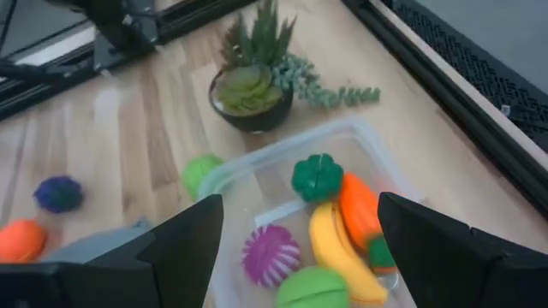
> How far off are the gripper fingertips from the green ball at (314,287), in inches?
approximately 4.9 inches
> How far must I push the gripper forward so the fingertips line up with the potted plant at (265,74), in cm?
approximately 21.3 centimeters
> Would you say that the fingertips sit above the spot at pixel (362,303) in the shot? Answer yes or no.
yes
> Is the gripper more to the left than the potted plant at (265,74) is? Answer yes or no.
no
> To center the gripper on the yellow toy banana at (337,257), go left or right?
right
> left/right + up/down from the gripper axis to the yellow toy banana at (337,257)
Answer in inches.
right: 1.6 inches, down: 4.2 inches
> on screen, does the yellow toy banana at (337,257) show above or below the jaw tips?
below
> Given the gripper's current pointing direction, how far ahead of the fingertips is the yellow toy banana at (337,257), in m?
approximately 0.093 meters
